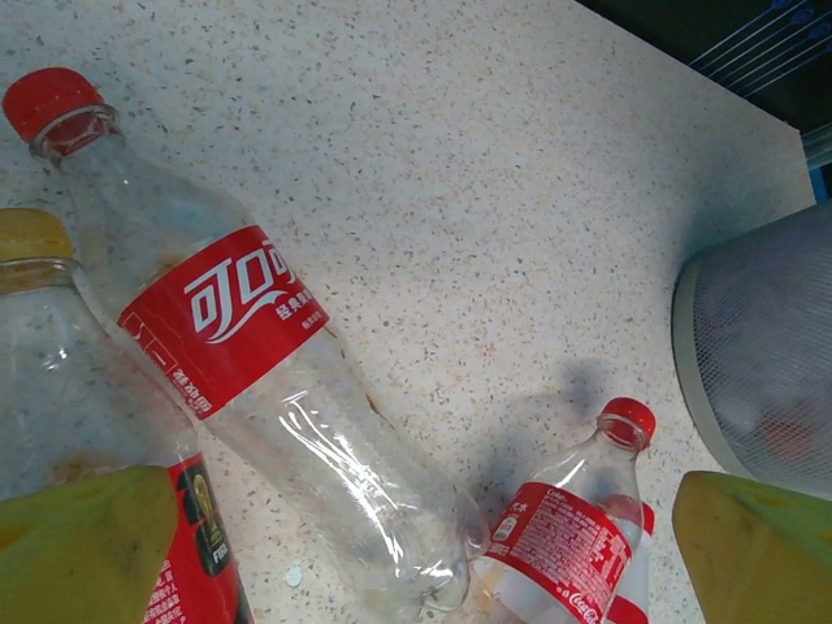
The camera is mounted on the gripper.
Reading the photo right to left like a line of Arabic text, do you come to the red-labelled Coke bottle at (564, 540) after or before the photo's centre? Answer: before
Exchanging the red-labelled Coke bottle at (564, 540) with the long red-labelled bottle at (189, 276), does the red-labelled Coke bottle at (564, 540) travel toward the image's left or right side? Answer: left
